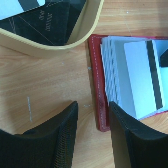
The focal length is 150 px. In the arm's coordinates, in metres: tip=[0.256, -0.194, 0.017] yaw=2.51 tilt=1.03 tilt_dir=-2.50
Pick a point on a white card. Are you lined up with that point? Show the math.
White card: pixel (140, 80)
Going straight down, the gripper lands at: (88, 104)
Offset right in the image ≈ 0.057 m
Offset up in the image ≈ 0.027 m
Image right, in the arm's axes = (cos(yaw), sin(yaw)) = (cos(2.51), sin(2.51)) = (-0.807, 0.590)
Image up, in the arm's axes = (-sin(yaw), cos(yaw)) = (-0.590, -0.807)
Move = offset right · image right + offset up · image up = 0.057 · (-0.807, 0.590) + 0.027 · (-0.590, -0.807) = (-0.062, 0.012) m
New position = tip + move = (0.256, -0.194) + (-0.062, 0.012) = (0.194, -0.182) m
Distance to move = √((-0.062)² + 0.012²) = 0.063 m
Lined up (within 0.02 m)? 0.063 ≥ 0.02, so no
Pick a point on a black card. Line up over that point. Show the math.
Black card: pixel (43, 24)
Going straight down, the gripper lands at: (88, 104)
Offset right in the image ≈ -0.052 m
Offset up in the image ≈ 0.064 m
Image right, in the arm's axes = (cos(yaw), sin(yaw)) = (cos(2.51), sin(2.51)) = (-0.807, 0.590)
Image up, in the arm's axes = (-sin(yaw), cos(yaw)) = (-0.590, -0.807)
Move = offset right · image right + offset up · image up = -0.052 · (-0.807, 0.590) + 0.064 · (-0.590, -0.807) = (0.004, -0.082) m
New position = tip + move = (0.256, -0.194) + (0.004, -0.082) = (0.260, -0.276) m
Distance to move = √(0.004² + (-0.082)²) = 0.082 m
Lined up before moving (within 0.02 m)? 0.082 ≥ 0.02, so no
